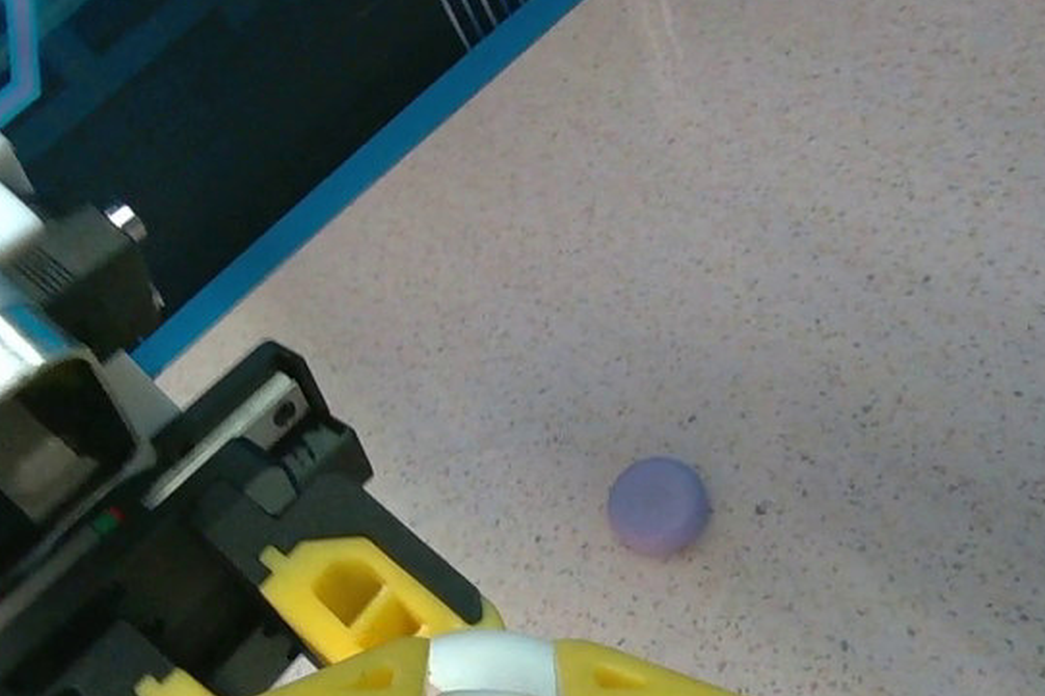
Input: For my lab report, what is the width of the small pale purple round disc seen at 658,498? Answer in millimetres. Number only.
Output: 49
